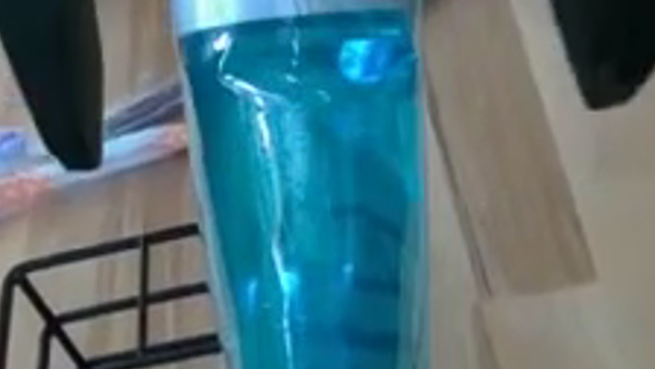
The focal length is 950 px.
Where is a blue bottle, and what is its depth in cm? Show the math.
Pixel: (323, 308)
Edge pixels: (219, 302), (426, 285)
Size in the image = √((426 − 219)² + (302 − 285)²) = 208 px
True size ≈ 1.8 cm
Distance = focal length × true size ÷ size in the image = 950 × 1.8 ÷ 208 = 8.2 cm
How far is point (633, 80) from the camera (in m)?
0.084
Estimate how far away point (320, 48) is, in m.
0.075
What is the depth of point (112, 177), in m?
0.423
